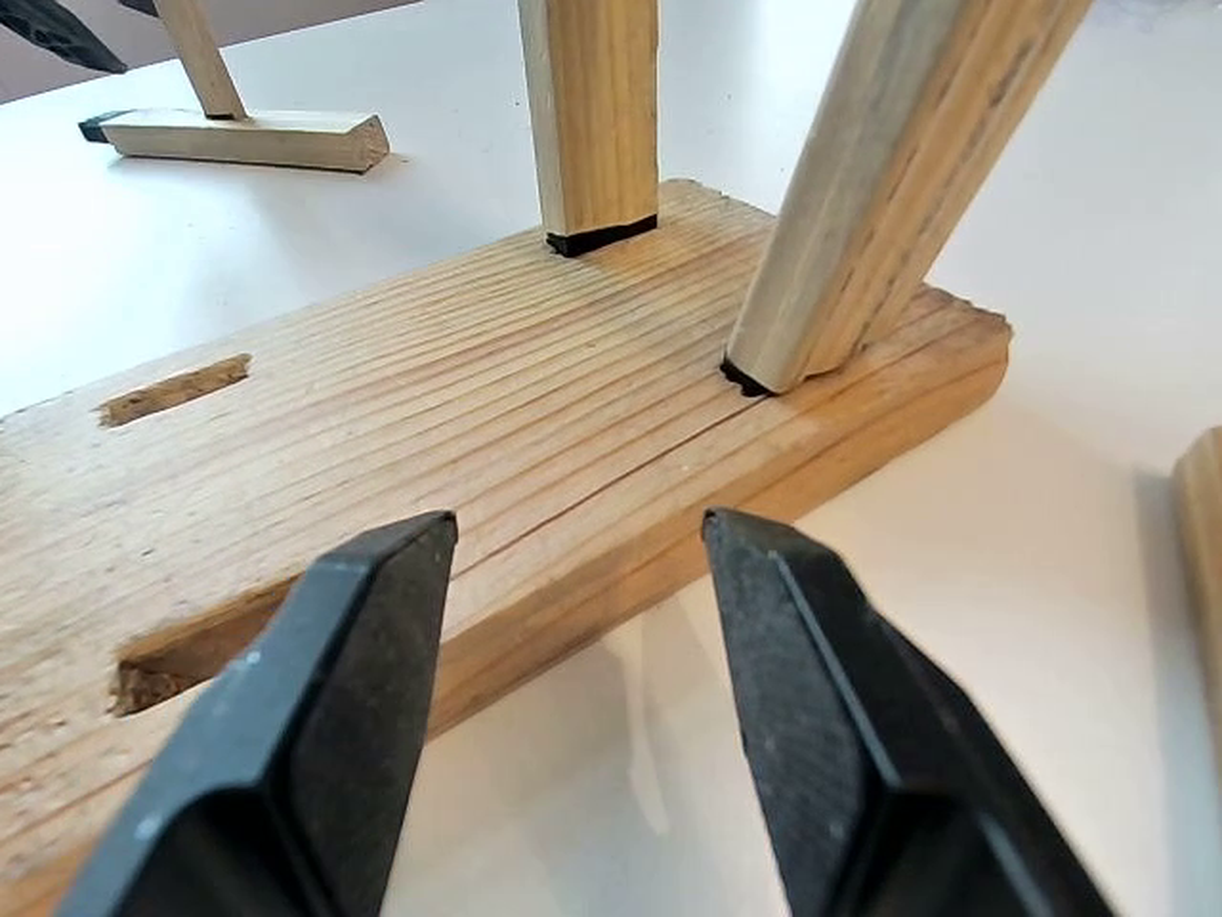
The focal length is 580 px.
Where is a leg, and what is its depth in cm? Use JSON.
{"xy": [592, 48], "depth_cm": 15.4}
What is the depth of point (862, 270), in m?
0.107
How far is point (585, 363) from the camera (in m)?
0.147
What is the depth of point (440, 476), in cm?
12.4
